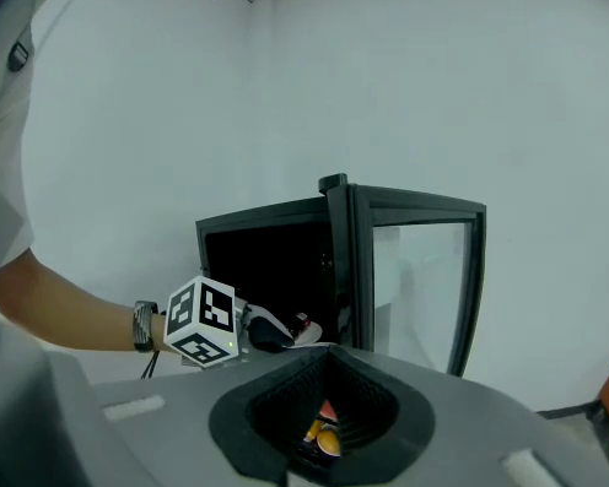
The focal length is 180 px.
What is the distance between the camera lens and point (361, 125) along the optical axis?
614 millimetres

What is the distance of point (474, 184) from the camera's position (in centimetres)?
44.0

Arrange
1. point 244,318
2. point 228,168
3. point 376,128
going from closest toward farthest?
point 244,318, point 376,128, point 228,168

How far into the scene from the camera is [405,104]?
0.517 meters

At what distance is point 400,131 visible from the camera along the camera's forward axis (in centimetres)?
54.5

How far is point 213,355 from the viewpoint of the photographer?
0.676 ft

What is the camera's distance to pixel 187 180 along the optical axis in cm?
64.7

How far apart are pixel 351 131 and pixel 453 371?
32.99 inches

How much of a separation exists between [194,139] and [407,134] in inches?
31.28

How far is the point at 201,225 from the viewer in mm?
403

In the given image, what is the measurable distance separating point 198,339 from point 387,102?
0.832 m

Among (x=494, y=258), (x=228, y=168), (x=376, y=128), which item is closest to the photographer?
(x=494, y=258)

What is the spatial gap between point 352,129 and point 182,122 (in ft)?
2.163

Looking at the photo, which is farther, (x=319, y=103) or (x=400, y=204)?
(x=319, y=103)

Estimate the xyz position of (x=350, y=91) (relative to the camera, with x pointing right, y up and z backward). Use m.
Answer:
(0.160, 0.604, -0.610)

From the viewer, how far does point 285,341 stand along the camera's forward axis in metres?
0.296

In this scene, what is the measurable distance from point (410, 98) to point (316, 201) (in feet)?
2.077

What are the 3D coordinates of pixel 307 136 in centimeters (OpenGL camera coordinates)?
(0.4, 44.7, -73.0)

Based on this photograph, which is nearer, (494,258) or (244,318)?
(244,318)

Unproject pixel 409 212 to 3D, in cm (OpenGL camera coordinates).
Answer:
(12.7, 4.0, -20.4)

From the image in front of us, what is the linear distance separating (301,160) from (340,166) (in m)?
0.179

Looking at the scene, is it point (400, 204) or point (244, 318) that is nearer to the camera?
point (400, 204)

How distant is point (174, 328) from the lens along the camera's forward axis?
0.632 feet
